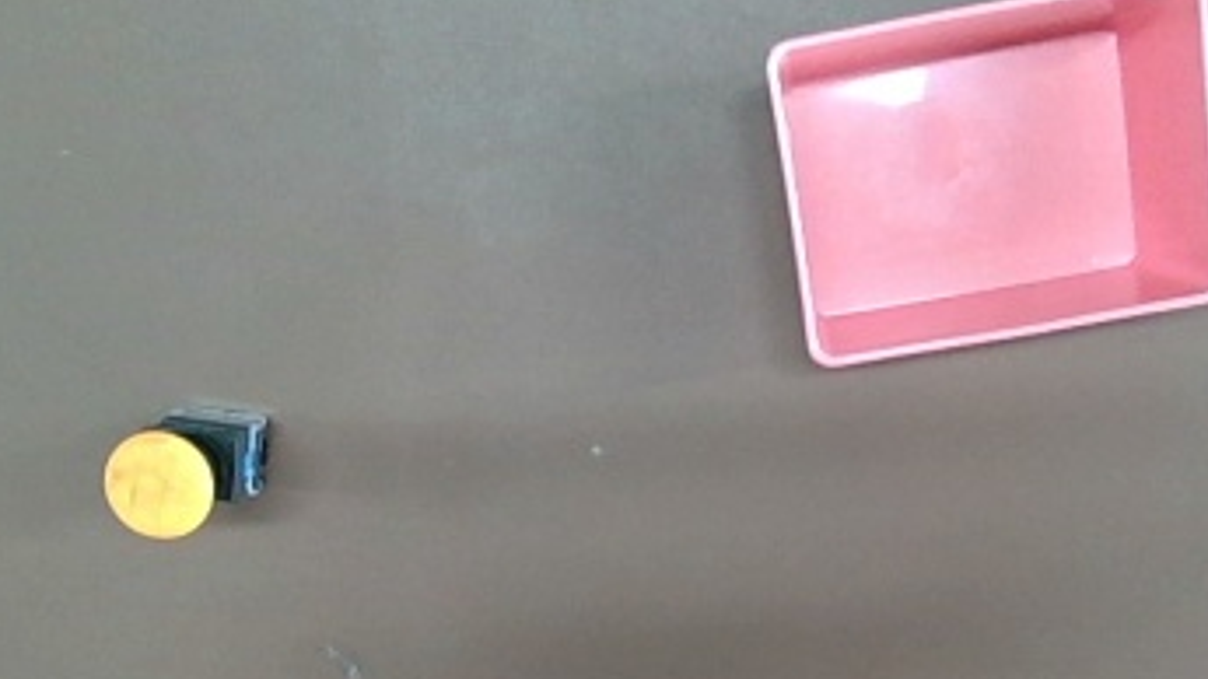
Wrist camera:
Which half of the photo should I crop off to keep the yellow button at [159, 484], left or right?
right
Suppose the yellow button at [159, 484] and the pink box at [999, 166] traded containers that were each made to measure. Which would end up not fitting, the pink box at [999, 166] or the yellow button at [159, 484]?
the pink box
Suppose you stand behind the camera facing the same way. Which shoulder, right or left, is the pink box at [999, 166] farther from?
left
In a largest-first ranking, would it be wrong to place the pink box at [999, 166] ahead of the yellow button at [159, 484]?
no
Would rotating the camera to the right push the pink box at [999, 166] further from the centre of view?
no
